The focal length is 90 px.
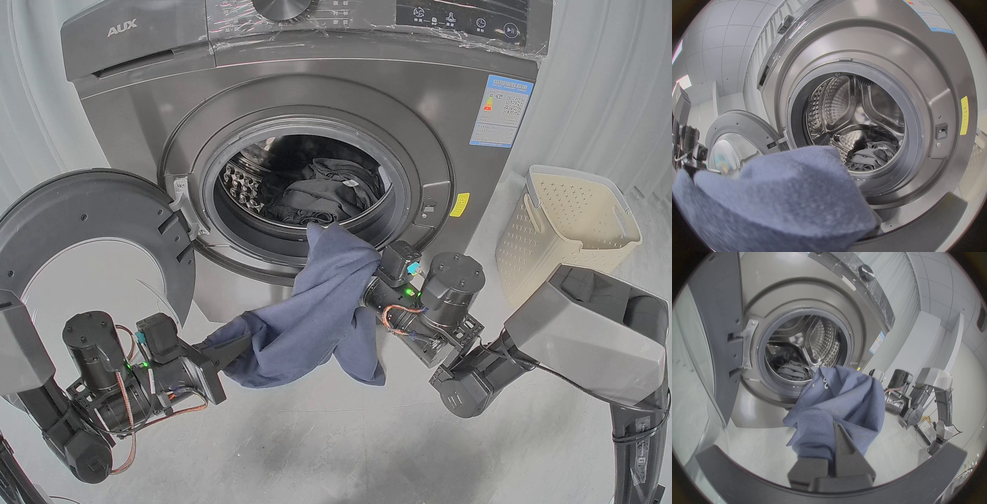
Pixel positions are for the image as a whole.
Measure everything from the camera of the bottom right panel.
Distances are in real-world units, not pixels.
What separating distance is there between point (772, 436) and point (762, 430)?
67mm

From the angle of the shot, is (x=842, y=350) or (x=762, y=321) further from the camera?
(x=842, y=350)

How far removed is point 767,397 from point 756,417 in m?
0.152

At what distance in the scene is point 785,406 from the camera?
13.08 inches

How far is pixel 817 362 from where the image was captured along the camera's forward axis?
63.9 cm

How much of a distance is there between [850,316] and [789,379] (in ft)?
1.180

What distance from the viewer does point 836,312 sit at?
0.205m

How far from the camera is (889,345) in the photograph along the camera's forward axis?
142.7cm

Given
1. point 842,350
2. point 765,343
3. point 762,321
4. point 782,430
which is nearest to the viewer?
point 762,321

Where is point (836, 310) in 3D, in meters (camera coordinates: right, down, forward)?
(0.022, -0.190, 0.200)

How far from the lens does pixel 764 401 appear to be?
0.267m

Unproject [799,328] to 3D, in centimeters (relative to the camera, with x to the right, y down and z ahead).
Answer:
(-16.1, -27.4, 41.8)

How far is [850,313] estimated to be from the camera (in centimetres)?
22.1

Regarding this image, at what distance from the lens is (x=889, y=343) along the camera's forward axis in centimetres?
140.3

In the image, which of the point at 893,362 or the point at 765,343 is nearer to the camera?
the point at 765,343

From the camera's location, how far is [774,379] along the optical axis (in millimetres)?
268

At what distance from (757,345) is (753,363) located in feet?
0.174

